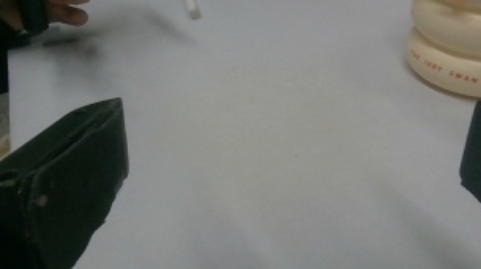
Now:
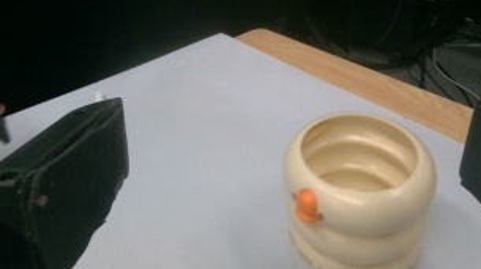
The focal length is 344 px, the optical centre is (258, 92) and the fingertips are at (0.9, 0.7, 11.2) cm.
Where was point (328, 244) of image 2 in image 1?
[475, 29]
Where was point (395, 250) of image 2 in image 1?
out of view
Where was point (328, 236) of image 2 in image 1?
[476, 20]
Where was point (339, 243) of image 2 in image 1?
out of view
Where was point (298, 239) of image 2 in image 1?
[425, 50]
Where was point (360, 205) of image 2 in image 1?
out of view
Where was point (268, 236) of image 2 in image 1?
[380, 69]
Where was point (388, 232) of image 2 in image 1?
out of view
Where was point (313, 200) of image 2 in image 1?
out of view
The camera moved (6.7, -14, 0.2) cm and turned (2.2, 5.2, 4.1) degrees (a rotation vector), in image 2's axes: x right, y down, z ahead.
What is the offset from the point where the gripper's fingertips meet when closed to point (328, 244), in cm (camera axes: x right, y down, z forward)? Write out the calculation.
Same point in image 1: (475, 29)
Lens distortion: small
Corrected for the turn = (475, 29) rotated by (-2.2, -5.2, -4.1) degrees = (428, 32)
Disparity in y = 32 − 244 = -212 px
Pixels from centre = 32 − 92 = -60 px
Depth = (focal length × move down − pixels from centre × move ahead) / disparity = (344 × (-14) − (-60) × 0.2) / (-212) = (-4816 − (-12)) / (-212) = -4804 / (-212) = 22.7 cm
Right of the camera = (x − centre x) × depth / focal length = (328 − 258) × 22.7 / 344 = 4.6 cm
Down from the camera = (y − centre y) × depth / focal length = (244 − 92) × 22.7 / 344 = 10.0 cm
Offset = (right, down, depth) − fingertips = (4.6, 10.0, 22.7) − (0.9, 0.7, 11.2) = (3.7, 9.3, 11.5) cm
Between the fingers? no
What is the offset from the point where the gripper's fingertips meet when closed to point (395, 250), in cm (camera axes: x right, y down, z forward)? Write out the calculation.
Same point in image 1: out of view, so can't triangulate
Depth by eye ≈ 22.1 cm
Right of the camera ≈ 8.9 cm
Down from the camera ≈ 10.3 cm
Offset = (right, down, depth) − fingertips = (8.9, 10.3, 22.1) − (0.9, 0.7, 11.2) = (8.0, 9.6, 10.9) cm
Between the fingers? no
